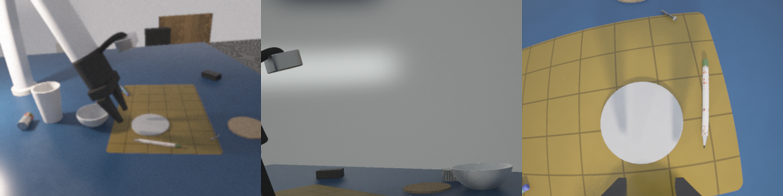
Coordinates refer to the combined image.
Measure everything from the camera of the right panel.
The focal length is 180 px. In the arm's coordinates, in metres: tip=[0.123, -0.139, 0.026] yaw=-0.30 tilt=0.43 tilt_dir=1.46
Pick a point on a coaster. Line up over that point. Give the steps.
Coaster: at (641, 122)
Where the gripper would land: (653, 178)
Error right in the image ≈ -0.013 m
Error up in the image ≈ 0.064 m
Image right, in the arm's axes = (cos(yaw), sin(yaw)) = (cos(-0.30), sin(-0.30)) = (0.955, -0.296)
Image up, in the arm's axes = (-sin(yaw), cos(yaw)) = (0.296, 0.955)
Move = error right × image right + error up × image up = -0.013 × (0.955, -0.296) + 0.064 × (0.296, 0.955) = (0.007, 0.065) m
New position = tip + move = (0.123, -0.139) + (0.007, 0.065) = (0.130, -0.074) m
Length of the move = √(0.007² + 0.065²) = 0.065 m
Lined up before the move (within 0.02 m)? 0.065 ≥ 0.02, so no
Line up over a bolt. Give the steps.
Bolt: at (669, 15)
Where the gripper would land: (653, 178)
Error right in the image ≈ 0.025 m
Error up in the image ≈ 0.221 m
Image right, in the arm's axes = (cos(yaw), sin(yaw)) = (cos(-0.30), sin(-0.30)) = (0.955, -0.296)
Image up, in the arm's axes = (-sin(yaw), cos(yaw)) = (0.296, 0.955)
Move = error right × image right + error up × image up = 0.025 × (0.955, -0.296) + 0.221 × (0.296, 0.955) = (0.089, 0.204) m
New position = tip + move = (0.123, -0.139) + (0.089, 0.204) = (0.212, 0.065) m
Length of the move = √(0.089² + 0.204²) = 0.223 m
Lined up before the move (within 0.02 m)? 0.223 ≥ 0.02, so no
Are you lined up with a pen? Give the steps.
Pen: at (705, 101)
Where the gripper would land: (653, 178)
Error right in the image ≈ 0.061 m
Error up in the image ≈ 0.087 m
Image right, in the arm's axes = (cos(yaw), sin(yaw)) = (cos(-0.30), sin(-0.30)) = (0.955, -0.296)
Image up, in the arm's axes = (-sin(yaw), cos(yaw)) = (0.296, 0.955)
Move = error right × image right + error up × image up = 0.061 × (0.955, -0.296) + 0.087 × (0.296, 0.955) = (0.084, 0.065) m
New position = tip + move = (0.123, -0.139) + (0.084, 0.065) = (0.207, -0.074) m
Length of the move = √(0.084² + 0.065²) = 0.106 m
Lined up (within 0.02 m)? 0.106 ≥ 0.02, so no
